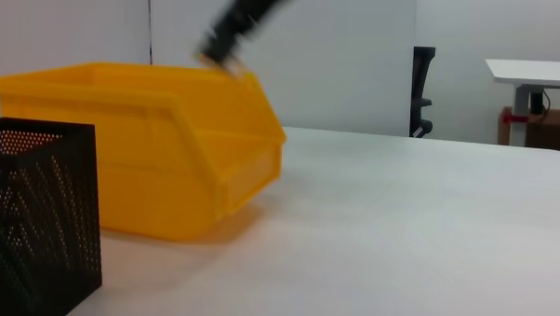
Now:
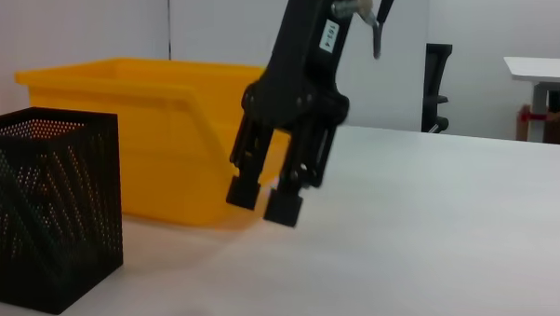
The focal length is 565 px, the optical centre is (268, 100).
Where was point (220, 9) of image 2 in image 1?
[202, 12]
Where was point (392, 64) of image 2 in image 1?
[379, 68]
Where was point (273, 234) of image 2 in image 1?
[262, 248]
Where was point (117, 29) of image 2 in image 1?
[96, 33]
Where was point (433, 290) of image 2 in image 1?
[431, 307]
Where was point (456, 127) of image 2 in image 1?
[439, 130]
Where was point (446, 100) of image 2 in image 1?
[429, 103]
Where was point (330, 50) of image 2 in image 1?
moved
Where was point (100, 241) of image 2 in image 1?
[76, 262]
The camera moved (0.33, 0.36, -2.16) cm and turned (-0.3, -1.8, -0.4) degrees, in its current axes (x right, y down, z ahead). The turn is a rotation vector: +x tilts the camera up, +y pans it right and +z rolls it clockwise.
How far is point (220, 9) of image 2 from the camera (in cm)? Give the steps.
Same point in image 1: (202, 12)
Lens distortion: small
Corrected for the turn = (202, 12) rotated by (0.3, 1.8, 0.4) degrees = (221, 9)
Parallax in x = 221 - 220 = 1 px, too small to triangulate
Depth by eye: about 89.6 cm
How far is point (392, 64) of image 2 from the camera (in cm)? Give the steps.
Same point in image 1: (379, 68)
Lens distortion: small
Corrected for the turn = (379, 68) rotated by (0.3, 1.8, 0.4) degrees = (398, 66)
Parallax in x = 398 - 392 = 6 px, too small to triangulate
Depth by eye: about 84.0 cm
